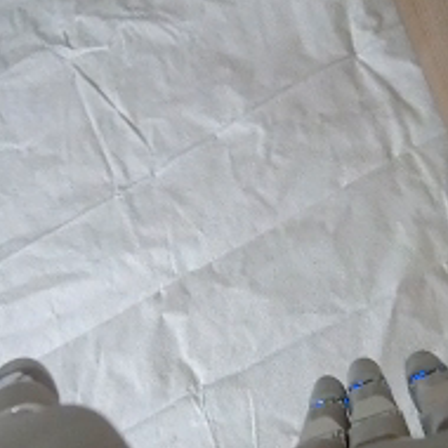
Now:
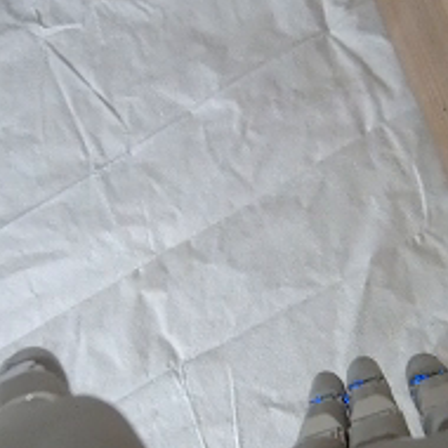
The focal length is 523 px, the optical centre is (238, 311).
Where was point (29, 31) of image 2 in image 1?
[56, 53]
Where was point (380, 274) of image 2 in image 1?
[407, 302]
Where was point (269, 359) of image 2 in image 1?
[292, 387]
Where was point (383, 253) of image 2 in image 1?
[410, 280]
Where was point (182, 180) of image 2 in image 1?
[206, 203]
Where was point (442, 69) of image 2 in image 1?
out of view
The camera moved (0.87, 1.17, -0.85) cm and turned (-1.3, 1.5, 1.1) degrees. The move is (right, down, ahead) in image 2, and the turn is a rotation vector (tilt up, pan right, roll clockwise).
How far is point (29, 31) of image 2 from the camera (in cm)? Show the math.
Match in image 1: (56, 53)
Lens distortion: small, but non-square pixels can throw off triangulation
Depth ≈ 63.2 cm
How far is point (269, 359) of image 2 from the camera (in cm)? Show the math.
Match in image 1: (292, 387)
Lens distortion: small, but non-square pixels can throw off triangulation
Depth ≈ 54.5 cm
